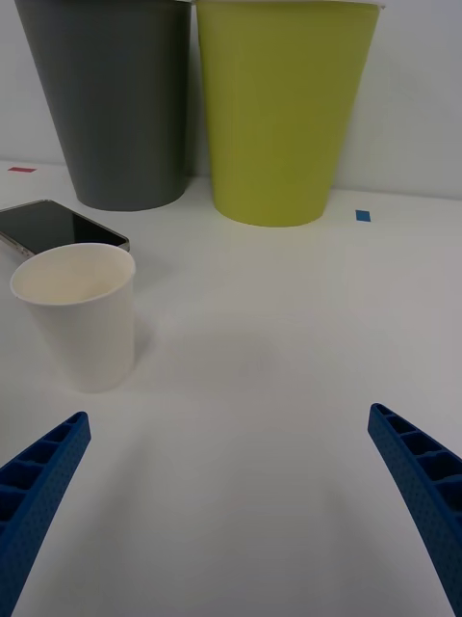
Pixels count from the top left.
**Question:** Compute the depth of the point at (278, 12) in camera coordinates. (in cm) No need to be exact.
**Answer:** 33 cm

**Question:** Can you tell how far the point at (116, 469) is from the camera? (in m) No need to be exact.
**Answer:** 0.22 m

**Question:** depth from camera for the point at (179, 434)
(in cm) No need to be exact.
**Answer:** 24 cm

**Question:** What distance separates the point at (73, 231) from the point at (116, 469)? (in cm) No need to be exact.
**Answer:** 25 cm

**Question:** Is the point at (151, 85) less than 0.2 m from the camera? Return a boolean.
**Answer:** false

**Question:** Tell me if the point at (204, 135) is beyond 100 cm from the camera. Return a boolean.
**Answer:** false

